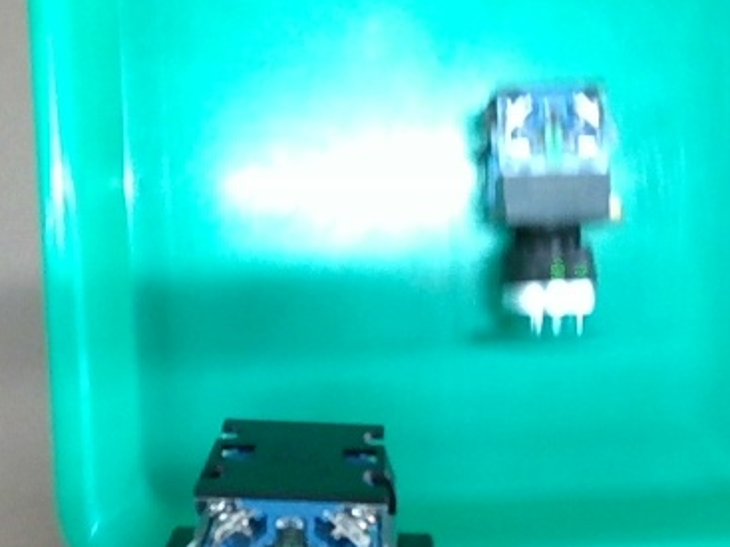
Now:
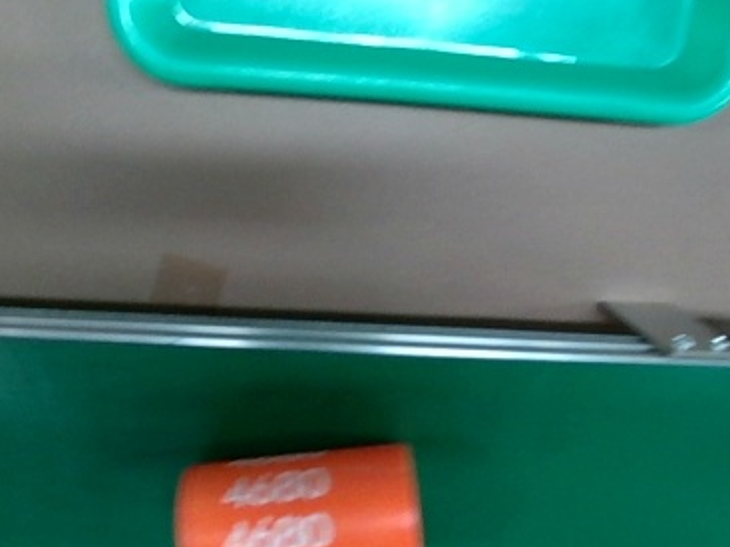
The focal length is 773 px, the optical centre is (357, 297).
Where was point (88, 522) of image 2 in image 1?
out of view
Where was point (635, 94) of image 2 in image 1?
[717, 537]
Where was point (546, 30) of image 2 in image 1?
[591, 458]
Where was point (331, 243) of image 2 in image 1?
out of view
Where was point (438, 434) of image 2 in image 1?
out of view
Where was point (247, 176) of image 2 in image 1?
out of view
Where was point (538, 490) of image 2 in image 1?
out of view
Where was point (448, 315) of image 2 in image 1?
out of view
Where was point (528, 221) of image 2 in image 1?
out of view
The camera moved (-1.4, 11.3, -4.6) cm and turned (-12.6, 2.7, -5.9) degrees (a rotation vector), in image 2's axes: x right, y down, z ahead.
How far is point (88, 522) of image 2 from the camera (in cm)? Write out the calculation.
Same point in image 1: out of view, so can't triangulate
Estimated depth: about 29.7 cm
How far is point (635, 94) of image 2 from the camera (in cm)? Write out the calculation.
Same point in image 1: (717, 537)
Lens distortion: small
Without the rotation = (717, 537) rotated by (12.6, -2.7, 5.9) degrees = (642, 388)
Disparity in y = 388 - 94 = 294 px
Pixels from centre = 388 - 297 = 91 px
Depth = (focal length * move down - pixels from centre * move ahead) / disparity = (773 * 11.3 - 91 * (-4.6)) / 294 = (8734.9 - (-418.6)) / 294 = 9153.5 / 294 = 31.1 cm
